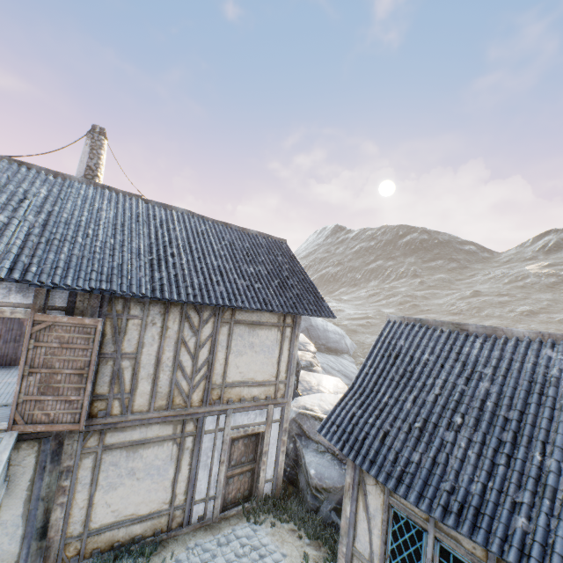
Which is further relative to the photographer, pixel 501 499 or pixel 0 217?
pixel 0 217

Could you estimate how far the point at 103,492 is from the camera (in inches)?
243

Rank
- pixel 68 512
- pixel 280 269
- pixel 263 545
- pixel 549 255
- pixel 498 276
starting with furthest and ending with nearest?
pixel 549 255 > pixel 498 276 > pixel 280 269 > pixel 263 545 > pixel 68 512

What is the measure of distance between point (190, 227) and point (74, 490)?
7.20 metres

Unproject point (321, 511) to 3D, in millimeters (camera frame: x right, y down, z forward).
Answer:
(1156, 6646, 8133)

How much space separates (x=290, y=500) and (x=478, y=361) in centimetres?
669

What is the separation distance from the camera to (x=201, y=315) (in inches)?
290

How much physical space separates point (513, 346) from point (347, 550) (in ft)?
18.2

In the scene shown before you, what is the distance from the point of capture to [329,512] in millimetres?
8047

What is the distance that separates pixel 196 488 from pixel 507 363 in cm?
787

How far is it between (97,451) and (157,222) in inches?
237

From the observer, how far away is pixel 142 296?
6.05 meters

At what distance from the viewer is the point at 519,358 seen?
5.49 meters

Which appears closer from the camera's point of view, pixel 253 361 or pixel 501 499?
pixel 501 499

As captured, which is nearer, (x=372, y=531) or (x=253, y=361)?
(x=372, y=531)

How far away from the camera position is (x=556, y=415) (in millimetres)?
4570

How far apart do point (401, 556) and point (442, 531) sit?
1103 mm

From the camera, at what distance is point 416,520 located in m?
5.03

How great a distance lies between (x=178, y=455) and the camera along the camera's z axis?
7.07 metres

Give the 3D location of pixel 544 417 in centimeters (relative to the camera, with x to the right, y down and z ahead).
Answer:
(430, 223, 461)

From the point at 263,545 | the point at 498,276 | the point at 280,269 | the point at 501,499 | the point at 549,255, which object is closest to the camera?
the point at 501,499

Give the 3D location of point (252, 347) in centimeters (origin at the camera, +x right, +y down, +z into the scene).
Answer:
(-87, 193, 828)

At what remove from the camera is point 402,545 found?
17.0 ft
